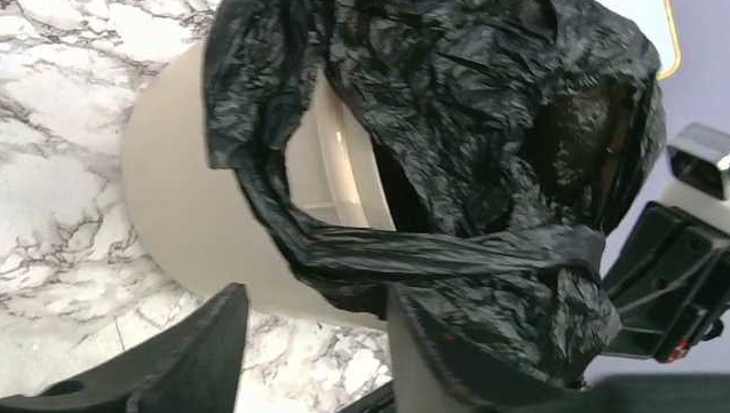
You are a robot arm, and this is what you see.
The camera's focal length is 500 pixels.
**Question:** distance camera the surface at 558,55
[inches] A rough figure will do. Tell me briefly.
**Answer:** The surface at 558,55 is at a depth of 8 inches.

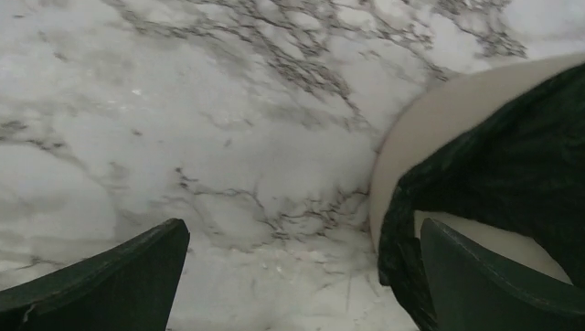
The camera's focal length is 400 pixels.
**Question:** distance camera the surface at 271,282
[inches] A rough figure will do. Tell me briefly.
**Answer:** The surface at 271,282 is at a depth of 11 inches.

